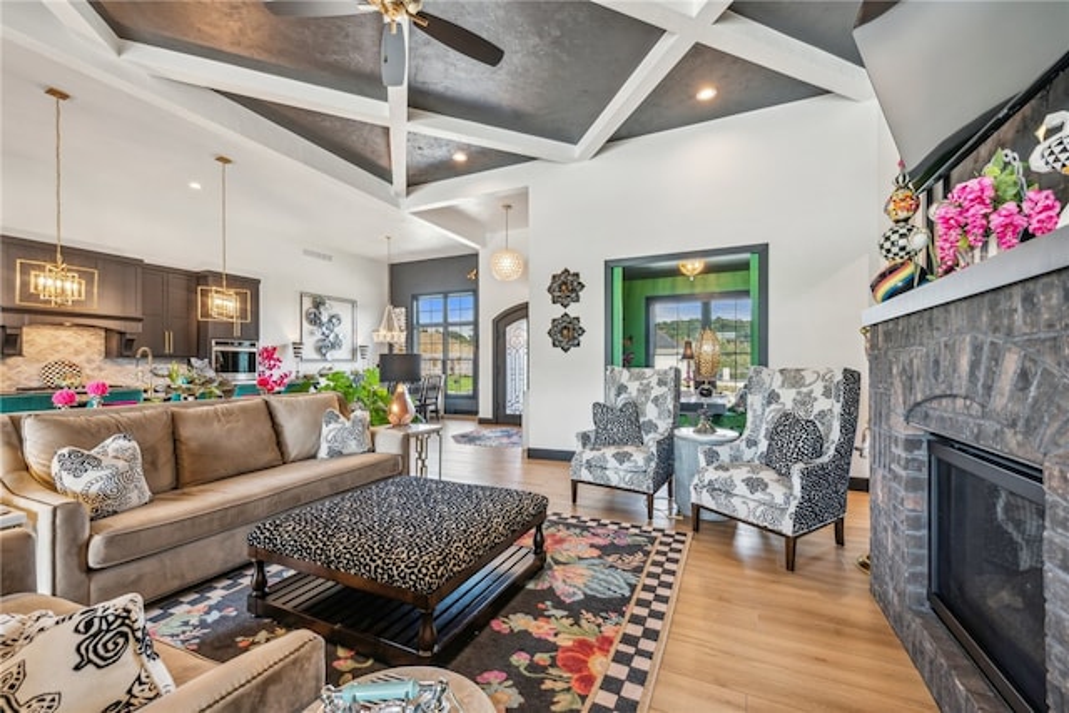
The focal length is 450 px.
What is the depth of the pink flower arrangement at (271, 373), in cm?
341.2
